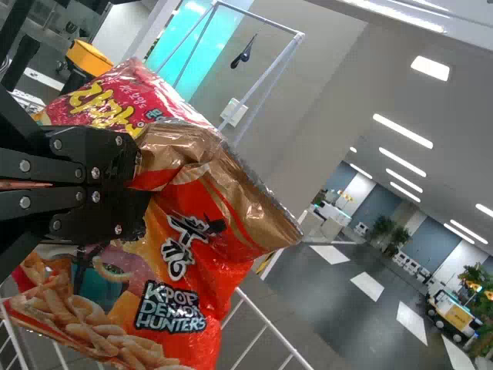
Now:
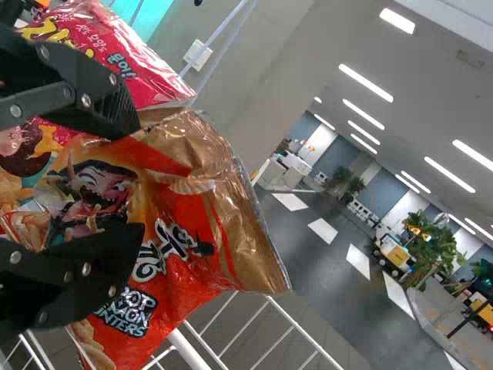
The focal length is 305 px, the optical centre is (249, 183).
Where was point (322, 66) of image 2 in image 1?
[356, 116]
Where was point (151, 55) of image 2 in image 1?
[188, 109]
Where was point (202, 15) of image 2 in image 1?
[238, 77]
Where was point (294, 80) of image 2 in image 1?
[329, 131]
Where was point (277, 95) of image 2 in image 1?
[312, 146]
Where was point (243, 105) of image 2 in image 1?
[279, 157]
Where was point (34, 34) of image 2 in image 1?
[82, 96]
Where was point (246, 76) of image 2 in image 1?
[281, 129]
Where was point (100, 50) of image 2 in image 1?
[140, 107]
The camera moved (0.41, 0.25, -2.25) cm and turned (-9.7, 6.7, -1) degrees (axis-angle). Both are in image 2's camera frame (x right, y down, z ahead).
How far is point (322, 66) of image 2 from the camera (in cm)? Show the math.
Match in image 1: (356, 116)
Lens distortion: small
Without the rotation = (356, 116) rotated by (9.7, -6.7, 1) degrees = (323, 64)
Parallax in y = 64 - 66 = -2 px, too small to triangulate
Depth by eye ≈ 171.5 cm
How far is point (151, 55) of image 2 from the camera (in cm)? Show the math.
Match in image 1: (188, 109)
Lens distortion: small
Without the rotation = (188, 109) rotated by (9.7, -6.7, 1) degrees = (147, 46)
Parallax in y = 46 - 55 = -9 px, too small to triangulate
Depth by eye ≈ 31.2 cm
